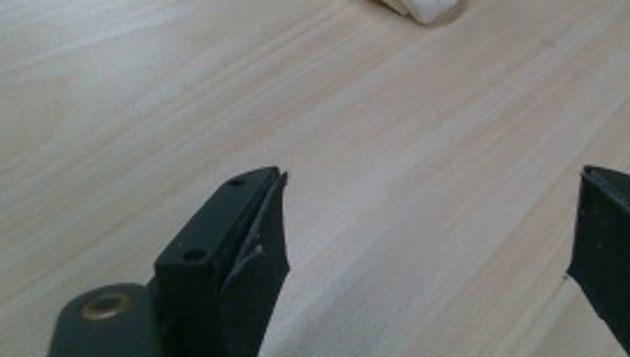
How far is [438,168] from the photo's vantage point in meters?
0.177

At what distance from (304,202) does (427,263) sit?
0.044m

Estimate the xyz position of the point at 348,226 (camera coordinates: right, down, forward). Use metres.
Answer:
(0.011, 0.015, 0.163)

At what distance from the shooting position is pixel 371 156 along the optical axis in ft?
0.585

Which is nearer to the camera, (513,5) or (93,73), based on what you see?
(93,73)

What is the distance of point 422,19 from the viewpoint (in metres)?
0.217

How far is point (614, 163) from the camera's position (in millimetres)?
183

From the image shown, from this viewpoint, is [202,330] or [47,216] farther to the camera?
[47,216]

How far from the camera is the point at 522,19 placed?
0.228 meters

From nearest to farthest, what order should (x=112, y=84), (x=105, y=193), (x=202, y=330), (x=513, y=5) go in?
1. (x=202, y=330)
2. (x=105, y=193)
3. (x=112, y=84)
4. (x=513, y=5)

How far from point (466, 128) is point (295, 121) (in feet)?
0.214

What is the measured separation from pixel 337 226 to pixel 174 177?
0.055 meters

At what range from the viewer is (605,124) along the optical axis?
0.194 metres

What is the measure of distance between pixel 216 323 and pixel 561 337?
0.119 m

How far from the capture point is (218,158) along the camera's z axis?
0.174 metres

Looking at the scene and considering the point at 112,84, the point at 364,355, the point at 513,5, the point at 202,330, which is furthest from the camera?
the point at 513,5

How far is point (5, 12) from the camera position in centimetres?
20.5

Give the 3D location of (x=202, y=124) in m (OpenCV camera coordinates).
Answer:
(-0.038, -0.019, 0.182)

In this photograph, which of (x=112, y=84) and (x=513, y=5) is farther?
(x=513, y=5)

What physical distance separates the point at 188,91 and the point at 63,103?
1.60 inches

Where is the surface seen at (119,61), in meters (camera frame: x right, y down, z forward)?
(-0.071, -0.043, 0.195)

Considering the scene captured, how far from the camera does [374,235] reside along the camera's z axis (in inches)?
6.36

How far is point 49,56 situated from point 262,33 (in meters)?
0.077
